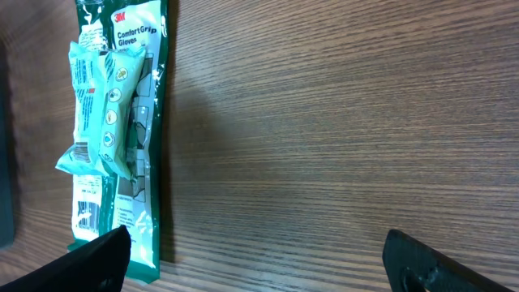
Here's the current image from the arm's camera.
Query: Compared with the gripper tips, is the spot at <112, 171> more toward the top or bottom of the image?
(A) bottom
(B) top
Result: B
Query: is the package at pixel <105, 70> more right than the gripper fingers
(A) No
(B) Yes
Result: A
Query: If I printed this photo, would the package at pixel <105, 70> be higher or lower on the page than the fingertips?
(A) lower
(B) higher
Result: B
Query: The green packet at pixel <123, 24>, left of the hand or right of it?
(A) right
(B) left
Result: B
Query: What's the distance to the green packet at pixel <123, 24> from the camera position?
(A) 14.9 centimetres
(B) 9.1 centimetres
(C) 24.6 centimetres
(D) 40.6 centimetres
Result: C
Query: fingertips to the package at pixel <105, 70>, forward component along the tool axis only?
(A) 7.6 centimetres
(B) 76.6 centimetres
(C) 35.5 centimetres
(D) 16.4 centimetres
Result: D
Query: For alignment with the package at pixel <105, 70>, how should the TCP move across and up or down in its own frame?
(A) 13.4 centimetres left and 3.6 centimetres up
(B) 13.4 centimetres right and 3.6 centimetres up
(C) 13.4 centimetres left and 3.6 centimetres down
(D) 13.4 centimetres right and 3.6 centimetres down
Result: A
